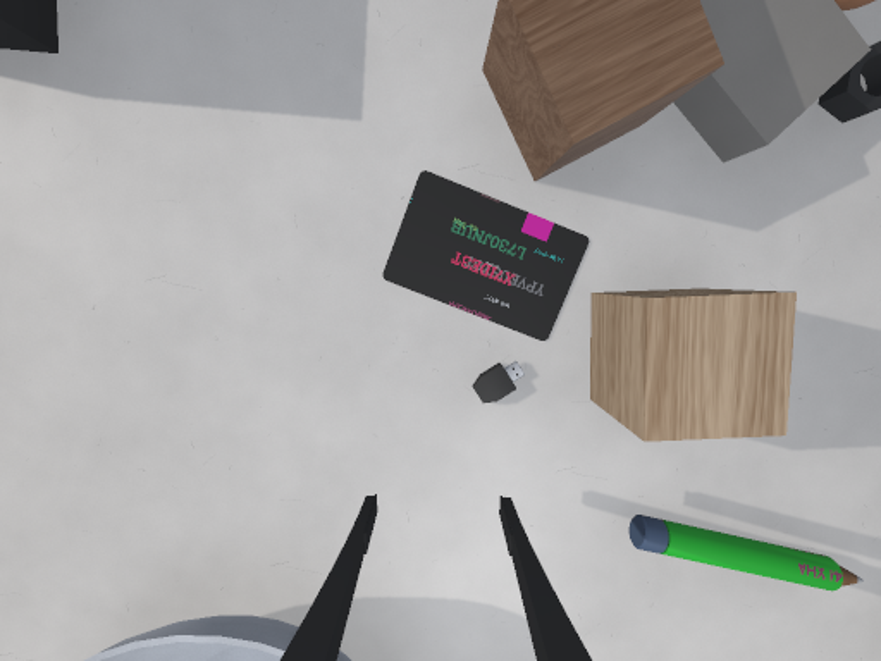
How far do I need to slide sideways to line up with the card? 2.2 centimeters to the right.
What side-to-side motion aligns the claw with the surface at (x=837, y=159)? 18.6 centimeters to the right.
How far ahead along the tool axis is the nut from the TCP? 4.7 centimeters.
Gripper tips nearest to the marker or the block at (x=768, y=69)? The marker.
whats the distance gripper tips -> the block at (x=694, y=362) 10.7 centimeters.
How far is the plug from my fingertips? 6.5 centimeters.
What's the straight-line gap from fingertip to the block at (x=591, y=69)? 15.9 centimeters.
